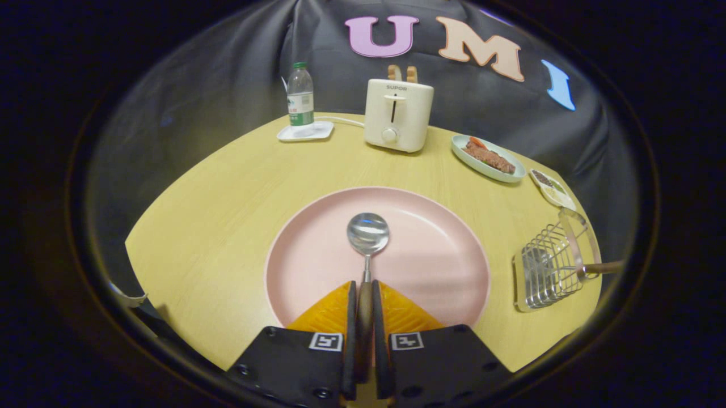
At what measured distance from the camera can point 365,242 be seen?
18.4 centimetres

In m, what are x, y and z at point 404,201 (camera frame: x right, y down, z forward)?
(0.046, -0.014, 0.224)

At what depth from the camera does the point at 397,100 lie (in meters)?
0.26

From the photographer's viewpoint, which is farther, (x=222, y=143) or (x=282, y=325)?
(x=222, y=143)

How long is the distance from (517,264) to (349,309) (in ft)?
0.69

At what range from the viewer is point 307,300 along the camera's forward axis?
0.448 ft

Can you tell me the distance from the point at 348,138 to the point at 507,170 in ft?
1.17

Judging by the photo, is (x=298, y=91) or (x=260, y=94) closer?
(x=298, y=91)

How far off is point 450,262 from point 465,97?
656 mm

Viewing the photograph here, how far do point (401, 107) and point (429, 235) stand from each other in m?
0.25

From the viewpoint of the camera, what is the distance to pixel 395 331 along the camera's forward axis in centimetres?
7.6

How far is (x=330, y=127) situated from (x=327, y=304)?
18.35 inches

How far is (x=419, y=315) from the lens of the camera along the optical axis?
9.0 cm

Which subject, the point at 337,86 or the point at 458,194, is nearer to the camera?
the point at 458,194

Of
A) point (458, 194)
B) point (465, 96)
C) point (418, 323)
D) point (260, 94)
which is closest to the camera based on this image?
point (418, 323)

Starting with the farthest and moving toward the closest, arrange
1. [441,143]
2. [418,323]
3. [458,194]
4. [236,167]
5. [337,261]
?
[441,143] > [236,167] > [458,194] > [337,261] > [418,323]

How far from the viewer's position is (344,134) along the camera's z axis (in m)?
0.42

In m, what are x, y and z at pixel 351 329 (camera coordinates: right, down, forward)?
(-0.008, 0.070, 0.078)

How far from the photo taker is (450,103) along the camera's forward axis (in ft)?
1.68

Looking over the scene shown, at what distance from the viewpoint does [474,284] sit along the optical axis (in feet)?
0.47

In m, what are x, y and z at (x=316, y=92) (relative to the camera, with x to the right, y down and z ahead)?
(-0.217, -0.581, 0.610)

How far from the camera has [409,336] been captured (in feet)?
0.21

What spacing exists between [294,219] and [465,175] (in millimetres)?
311
